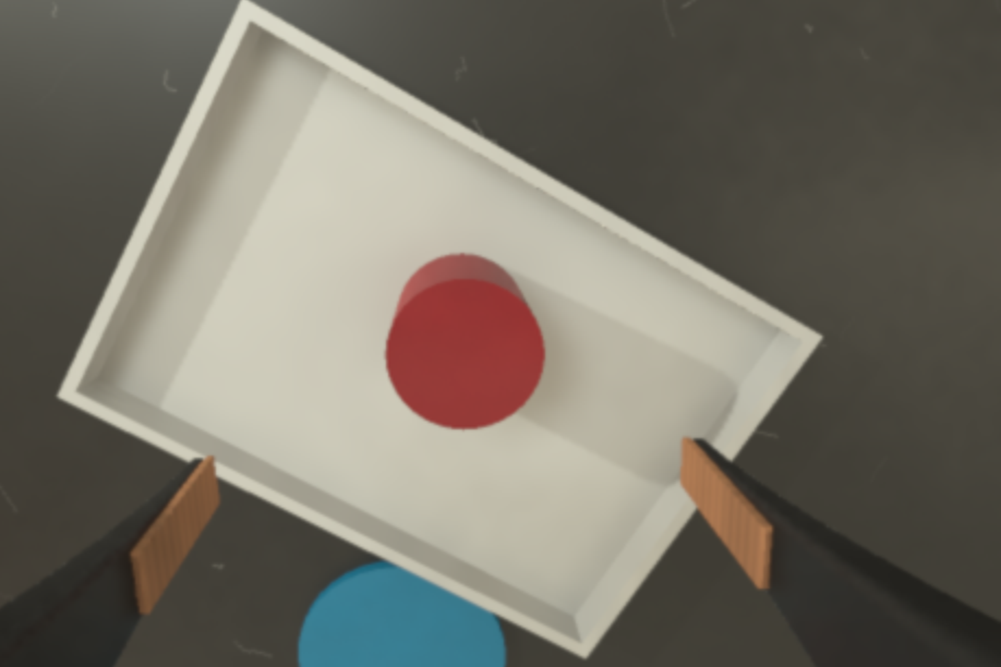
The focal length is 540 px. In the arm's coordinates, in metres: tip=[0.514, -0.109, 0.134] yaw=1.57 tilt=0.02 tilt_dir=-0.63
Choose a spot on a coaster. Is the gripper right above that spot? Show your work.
Coaster: at (398, 628)
Where the gripper would land: (448, 380)
Gap right in the image ≈ -0.026 m
Gap up in the image ≈ -0.132 m
Image right, in the arm's axes = (cos(yaw), sin(yaw)) = (cos(1.57), sin(1.57)) = (0.001, 1.000)
Image up, in the arm's axes = (-sin(yaw), cos(yaw)) = (-1.000, 0.001)
Move = gap right × image right + gap up × image up = -0.026 × (0.001, 1.000) + (-0.132) × (-1.000, 0.001) = (0.132, -0.026) m
Target = tip + move = (0.514, -0.109) + (0.132, -0.026) = (0.646, -0.135) m
Length of the move = √(0.132² + (-0.026)²) = 0.135 m
Lined up (within 0.02 m)? 0.135 ≥ 0.02, so no
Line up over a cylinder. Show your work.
Cylinder: at (463, 343)
Where the gripper would land: (448, 380)
Gap right in the image ≈ 0.005 m
Gap up in the image ≈ 0.012 m
Image right, in the arm's axes = (cos(yaw), sin(yaw)) = (cos(1.57), sin(1.57)) = (0.001, 1.000)
Image up, in the arm's axes = (-sin(yaw), cos(yaw)) = (-1.000, 0.001)
Move = gap right × image right + gap up × image up = 0.005 × (0.001, 1.000) + 0.012 × (-1.000, 0.001) = (-0.012, 0.005) m
Target = tip + move = (0.514, -0.109) + (-0.012, 0.005) = (0.502, -0.104) m
Length of the move = √((-0.012)² + 0.005²) = 0.013 m
Already lined up (within 0.02 m)? 0.013 < 0.02, so yes
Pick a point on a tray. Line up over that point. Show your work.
Tray: at (308, 301)
Where the gripper would land: (448, 380)
Gap right in the image ≈ -0.053 m
Gap up in the image ≈ 0.016 m
Image right, in the arm's axes = (cos(yaw), sin(yaw)) = (cos(1.57), sin(1.57)) = (0.001, 1.000)
Image up, in the arm's axes = (-sin(yaw), cos(yaw)) = (-1.000, 0.001)
Move = gap right × image right + gap up × image up = -0.053 × (0.001, 1.000) + 0.016 × (-1.000, 0.001) = (-0.016, -0.053) m
Target = tip + move = (0.514, -0.109) + (-0.016, -0.053) = (0.498, -0.162) m
Length of the move = √((-0.016)² + (-0.053)²) = 0.055 m
Already lined up (within 0.02 m)? 0.055 ≥ 0.02, so no
